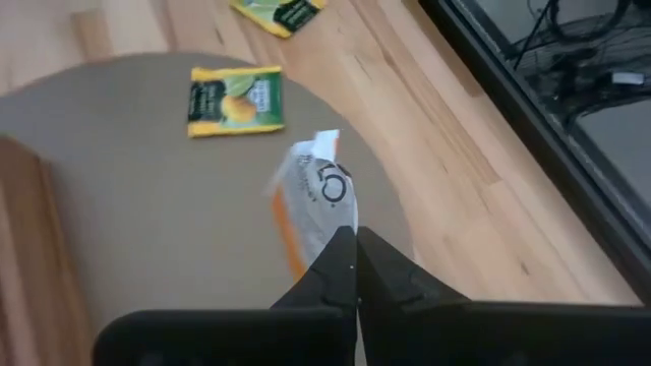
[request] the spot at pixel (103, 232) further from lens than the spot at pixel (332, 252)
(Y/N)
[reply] Y
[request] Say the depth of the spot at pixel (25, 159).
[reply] 22.3 centimetres
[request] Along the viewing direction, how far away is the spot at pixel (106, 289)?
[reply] 21.6 centimetres
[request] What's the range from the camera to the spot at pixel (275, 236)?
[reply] 23.6 centimetres
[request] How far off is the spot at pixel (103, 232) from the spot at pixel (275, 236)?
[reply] 12.0 centimetres
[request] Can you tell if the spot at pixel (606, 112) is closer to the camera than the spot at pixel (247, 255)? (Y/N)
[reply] N
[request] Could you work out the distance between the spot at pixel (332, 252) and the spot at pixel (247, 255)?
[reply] 16.0 centimetres
